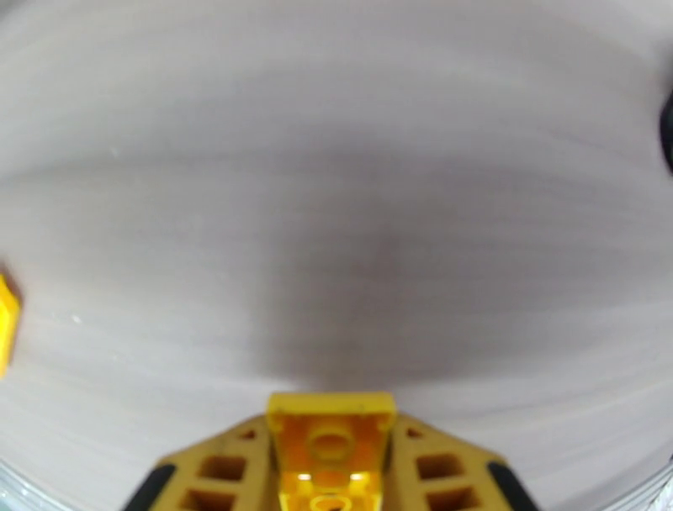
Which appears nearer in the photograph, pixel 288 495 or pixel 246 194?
pixel 288 495

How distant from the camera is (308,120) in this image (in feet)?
0.331

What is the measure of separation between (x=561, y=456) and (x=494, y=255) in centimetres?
13.0

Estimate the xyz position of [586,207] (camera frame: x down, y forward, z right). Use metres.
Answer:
(-0.019, 0.106, 0.096)

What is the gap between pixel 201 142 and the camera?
102 millimetres

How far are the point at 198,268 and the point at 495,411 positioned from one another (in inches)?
4.99

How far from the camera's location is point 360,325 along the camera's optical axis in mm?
114

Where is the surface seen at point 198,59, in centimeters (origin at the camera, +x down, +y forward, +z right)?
(-6.6, 9.6, -4.5)

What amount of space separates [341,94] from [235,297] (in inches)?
2.86

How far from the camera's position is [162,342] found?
4.56 inches

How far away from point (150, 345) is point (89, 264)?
40 mm

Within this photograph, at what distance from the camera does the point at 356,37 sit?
9.5 centimetres

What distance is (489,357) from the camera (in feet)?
0.385

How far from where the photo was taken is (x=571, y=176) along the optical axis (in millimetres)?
103

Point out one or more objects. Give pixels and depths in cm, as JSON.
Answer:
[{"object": "desk", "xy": [336, 210], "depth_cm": 10.6}, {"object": "small yellow studded plastic brick", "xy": [331, 424], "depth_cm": 7.2}]

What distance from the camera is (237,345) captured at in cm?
11.6

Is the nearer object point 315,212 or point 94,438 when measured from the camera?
point 315,212

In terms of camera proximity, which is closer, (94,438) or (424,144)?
(424,144)
